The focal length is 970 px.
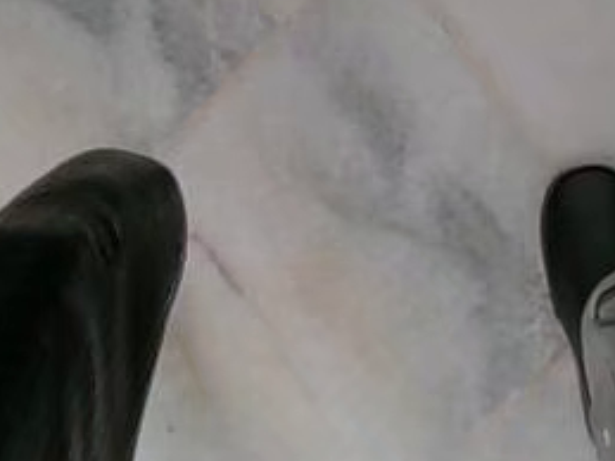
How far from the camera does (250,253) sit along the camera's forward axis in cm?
66.6

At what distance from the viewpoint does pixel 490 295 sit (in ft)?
2.088

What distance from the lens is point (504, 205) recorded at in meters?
0.627

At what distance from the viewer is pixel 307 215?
655 millimetres

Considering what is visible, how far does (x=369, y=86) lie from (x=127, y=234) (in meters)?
0.561

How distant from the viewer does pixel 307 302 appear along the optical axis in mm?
663

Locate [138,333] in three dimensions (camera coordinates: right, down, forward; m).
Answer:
(-0.015, 0.009, 0.091)

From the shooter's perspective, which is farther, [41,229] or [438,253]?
[438,253]

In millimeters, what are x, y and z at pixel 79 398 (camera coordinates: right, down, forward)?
(-17, 12, 77)

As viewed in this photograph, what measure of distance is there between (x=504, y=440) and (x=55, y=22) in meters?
0.418

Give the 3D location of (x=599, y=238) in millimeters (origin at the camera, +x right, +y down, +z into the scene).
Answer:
(182, 5, 584)

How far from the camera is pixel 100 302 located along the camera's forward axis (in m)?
0.079

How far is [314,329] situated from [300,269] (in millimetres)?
41

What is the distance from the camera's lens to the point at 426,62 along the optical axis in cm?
62.5

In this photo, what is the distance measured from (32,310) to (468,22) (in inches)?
22.72

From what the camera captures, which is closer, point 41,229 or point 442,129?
point 41,229

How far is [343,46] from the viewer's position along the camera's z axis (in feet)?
2.084

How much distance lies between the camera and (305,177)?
652mm

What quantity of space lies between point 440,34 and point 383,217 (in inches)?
5.03

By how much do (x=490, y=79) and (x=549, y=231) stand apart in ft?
0.350
